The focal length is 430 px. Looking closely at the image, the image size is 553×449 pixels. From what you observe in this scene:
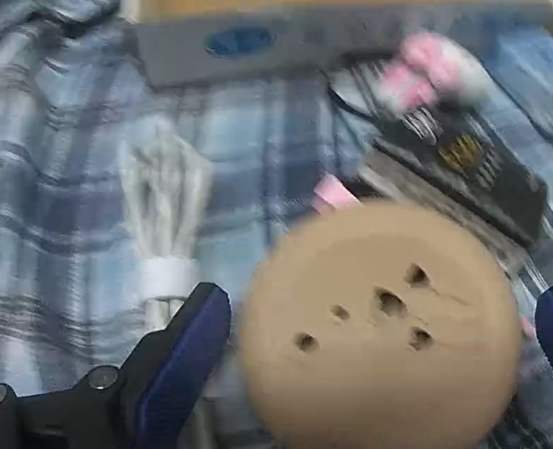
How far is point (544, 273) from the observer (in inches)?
5.57

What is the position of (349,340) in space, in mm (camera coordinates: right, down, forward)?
(19, 31, 113)

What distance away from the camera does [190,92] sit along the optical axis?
7.69 inches

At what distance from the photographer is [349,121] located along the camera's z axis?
0.181m

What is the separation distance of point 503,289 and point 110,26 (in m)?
0.244

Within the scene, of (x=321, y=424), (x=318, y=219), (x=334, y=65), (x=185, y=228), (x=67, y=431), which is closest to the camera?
(x=67, y=431)

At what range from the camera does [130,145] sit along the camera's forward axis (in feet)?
0.591

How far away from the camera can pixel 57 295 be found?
14.4 centimetres

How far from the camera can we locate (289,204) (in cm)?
16.1

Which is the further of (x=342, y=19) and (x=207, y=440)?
(x=342, y=19)

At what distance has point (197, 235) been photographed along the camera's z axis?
0.515 feet

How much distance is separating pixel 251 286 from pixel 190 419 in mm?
48

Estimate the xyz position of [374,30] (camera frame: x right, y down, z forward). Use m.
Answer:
(0.043, -0.090, 0.183)

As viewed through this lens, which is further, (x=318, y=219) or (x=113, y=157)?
(x=113, y=157)

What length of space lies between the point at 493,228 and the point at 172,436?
10.7 cm

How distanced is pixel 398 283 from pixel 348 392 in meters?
0.033

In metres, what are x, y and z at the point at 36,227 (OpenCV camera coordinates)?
(-0.098, 0.004, 0.155)

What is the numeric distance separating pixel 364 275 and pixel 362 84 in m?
0.111

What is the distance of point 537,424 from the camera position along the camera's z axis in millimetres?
109

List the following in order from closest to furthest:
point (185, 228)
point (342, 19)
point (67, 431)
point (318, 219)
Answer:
point (67, 431) < point (318, 219) < point (185, 228) < point (342, 19)

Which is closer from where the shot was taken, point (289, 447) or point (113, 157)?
point (289, 447)

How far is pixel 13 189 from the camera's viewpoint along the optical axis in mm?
149

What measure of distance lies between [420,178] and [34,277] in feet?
0.454
